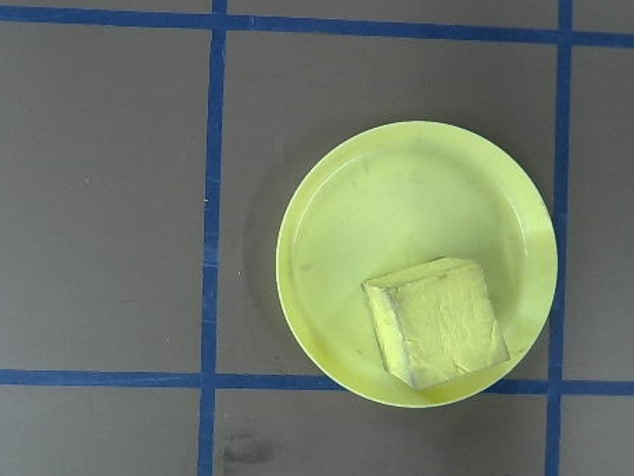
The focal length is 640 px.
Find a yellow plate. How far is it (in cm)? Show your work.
Location: (407, 194)
Edges: (416, 121), (416, 405)
Apparent size = 405 - 121 = 284 px
Real size ≈ 18.4 cm
Distance = focal length * real size / apparent size = 640 * 18.4 / 284 = 41.5 cm
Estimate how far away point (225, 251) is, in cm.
42.6
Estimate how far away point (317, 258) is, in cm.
42.5
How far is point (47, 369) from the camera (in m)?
0.42
